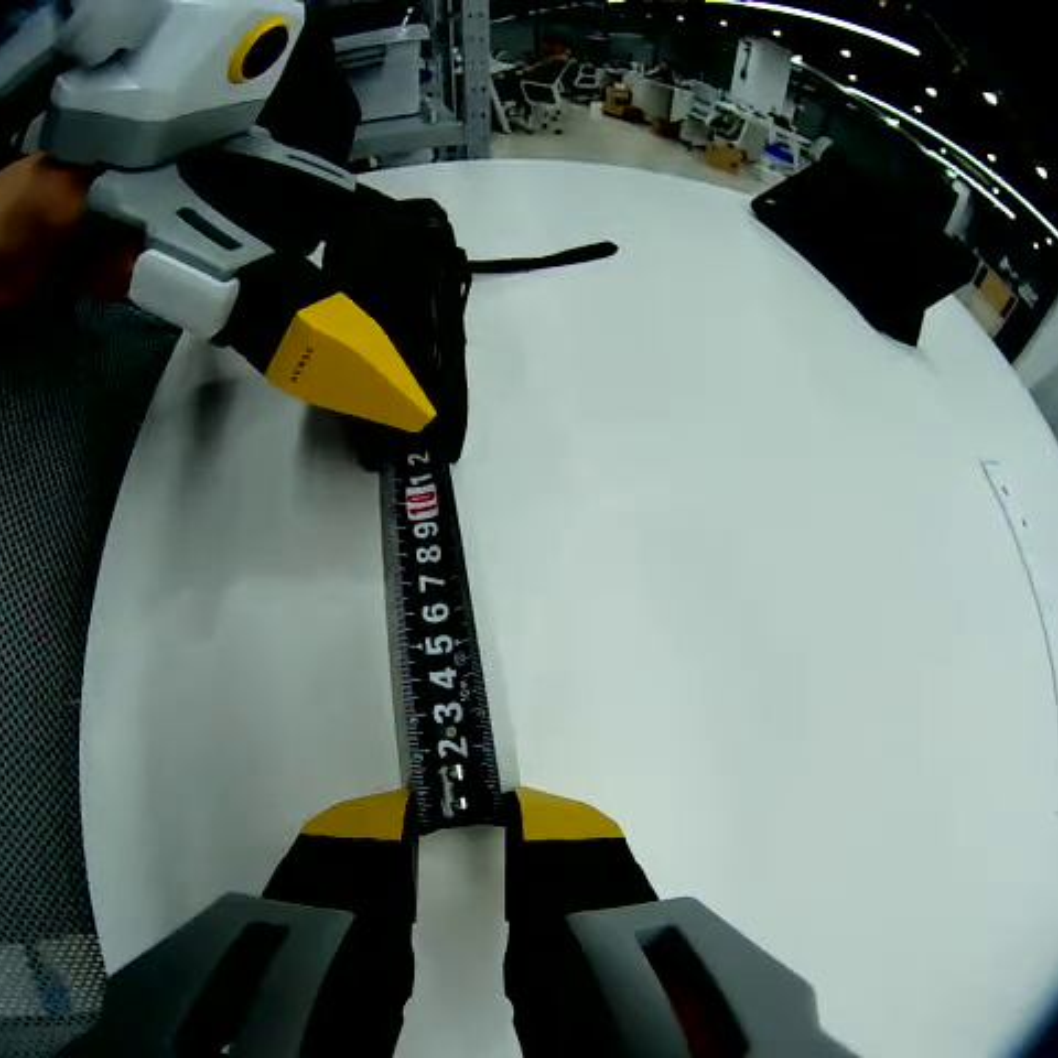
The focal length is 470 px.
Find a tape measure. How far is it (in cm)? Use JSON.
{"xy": [441, 695], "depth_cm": 11.5}
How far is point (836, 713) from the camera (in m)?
0.124
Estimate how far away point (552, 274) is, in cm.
24.2
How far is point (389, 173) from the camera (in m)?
0.367
